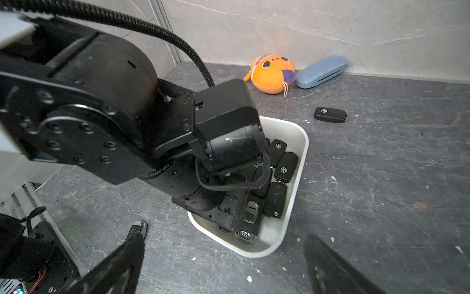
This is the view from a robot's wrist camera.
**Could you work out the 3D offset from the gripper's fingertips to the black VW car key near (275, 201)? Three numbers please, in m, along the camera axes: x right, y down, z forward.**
(0.088, 0.041, 0.203)

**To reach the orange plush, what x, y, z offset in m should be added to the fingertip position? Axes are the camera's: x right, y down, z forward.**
(0.120, -0.231, 0.340)

